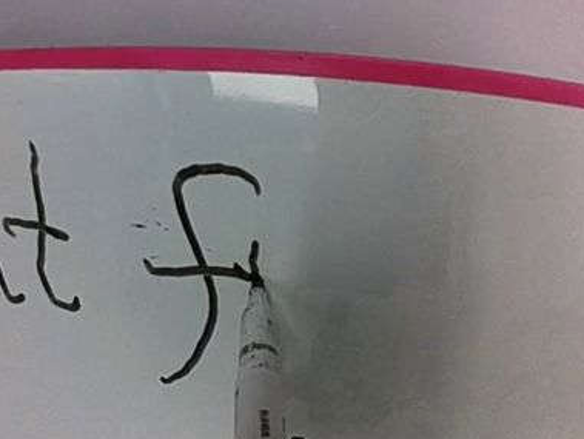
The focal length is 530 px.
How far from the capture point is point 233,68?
0.120 meters

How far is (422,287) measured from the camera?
0.433 feet

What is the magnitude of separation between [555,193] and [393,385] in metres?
0.068

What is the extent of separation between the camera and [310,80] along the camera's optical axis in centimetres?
11.8

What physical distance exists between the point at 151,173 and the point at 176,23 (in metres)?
0.487

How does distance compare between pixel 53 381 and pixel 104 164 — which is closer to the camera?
pixel 104 164

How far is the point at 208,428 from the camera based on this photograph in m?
0.157

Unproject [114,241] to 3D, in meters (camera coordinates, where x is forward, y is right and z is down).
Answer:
(0.138, -0.048, 0.006)

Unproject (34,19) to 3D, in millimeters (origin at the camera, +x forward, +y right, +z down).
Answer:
(612, -338, -266)

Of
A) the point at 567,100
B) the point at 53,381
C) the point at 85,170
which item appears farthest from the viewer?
the point at 53,381

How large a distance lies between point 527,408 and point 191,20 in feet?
1.729

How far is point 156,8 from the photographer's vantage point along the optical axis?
0.552m

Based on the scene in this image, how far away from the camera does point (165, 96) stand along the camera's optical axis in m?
0.123

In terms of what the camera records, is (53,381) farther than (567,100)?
Yes

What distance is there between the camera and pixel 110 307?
14.5cm

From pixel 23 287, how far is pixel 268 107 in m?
0.093

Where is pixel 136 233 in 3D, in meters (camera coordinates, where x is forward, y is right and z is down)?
(0.136, -0.041, 0.004)

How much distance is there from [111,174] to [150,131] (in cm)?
1.6

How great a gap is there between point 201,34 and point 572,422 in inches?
21.03

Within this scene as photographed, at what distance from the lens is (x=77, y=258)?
0.141 meters

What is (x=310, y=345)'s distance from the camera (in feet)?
0.464

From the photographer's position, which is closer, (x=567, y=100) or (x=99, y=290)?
(x=567, y=100)

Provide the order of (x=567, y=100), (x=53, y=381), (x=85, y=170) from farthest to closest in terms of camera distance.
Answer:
(x=53, y=381), (x=85, y=170), (x=567, y=100)
